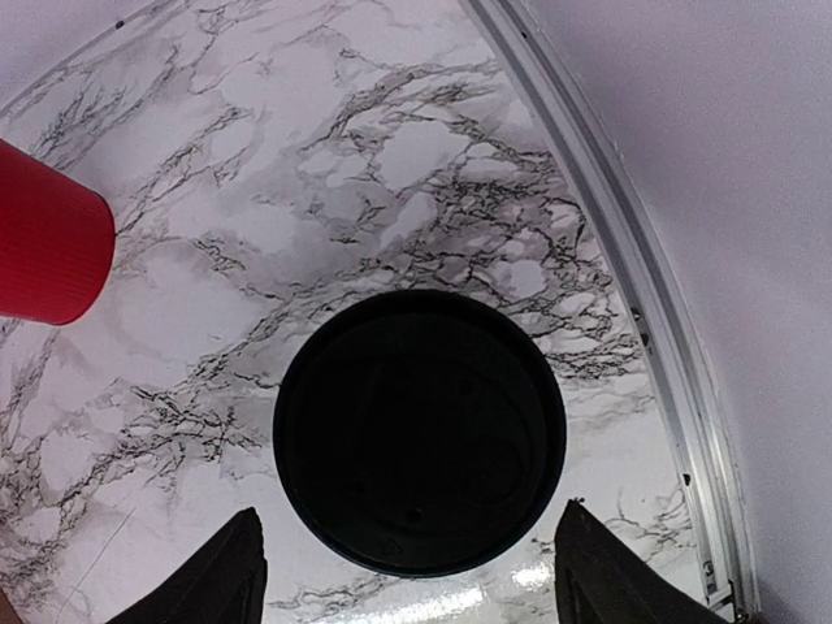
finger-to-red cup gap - 10.4 inches
